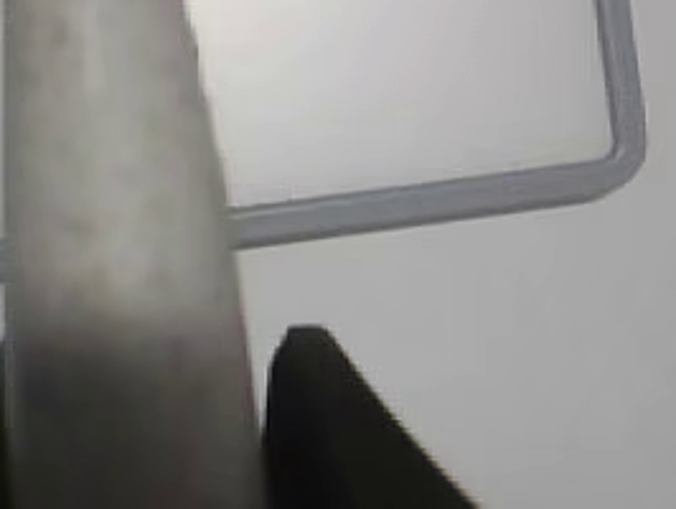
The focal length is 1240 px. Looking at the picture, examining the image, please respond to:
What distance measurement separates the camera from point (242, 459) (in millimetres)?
91

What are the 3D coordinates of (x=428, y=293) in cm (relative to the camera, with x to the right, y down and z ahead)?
(2.0, 0.9, 29.0)

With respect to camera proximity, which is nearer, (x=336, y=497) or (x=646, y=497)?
(x=336, y=497)

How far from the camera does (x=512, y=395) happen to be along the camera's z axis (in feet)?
0.964

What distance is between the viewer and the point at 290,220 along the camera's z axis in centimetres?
27.9

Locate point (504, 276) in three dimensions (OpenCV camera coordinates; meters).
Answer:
(0.037, 0.005, 0.292)

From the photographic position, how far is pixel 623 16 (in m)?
0.290

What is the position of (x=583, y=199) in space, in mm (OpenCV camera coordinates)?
(55, -13, 293)

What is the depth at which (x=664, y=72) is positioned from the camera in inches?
11.60

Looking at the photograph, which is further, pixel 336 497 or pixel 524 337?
pixel 524 337

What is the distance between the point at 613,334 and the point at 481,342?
0.030 metres

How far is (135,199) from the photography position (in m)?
0.091

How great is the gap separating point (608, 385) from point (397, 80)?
85mm

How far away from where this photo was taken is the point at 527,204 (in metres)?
0.290

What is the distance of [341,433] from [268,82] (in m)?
0.186

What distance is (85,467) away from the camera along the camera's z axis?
0.283 feet

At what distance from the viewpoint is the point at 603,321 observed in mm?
296

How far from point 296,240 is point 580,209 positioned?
0.066 m

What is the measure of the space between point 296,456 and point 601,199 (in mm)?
206

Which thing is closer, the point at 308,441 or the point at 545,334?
the point at 308,441

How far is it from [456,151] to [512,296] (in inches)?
1.42
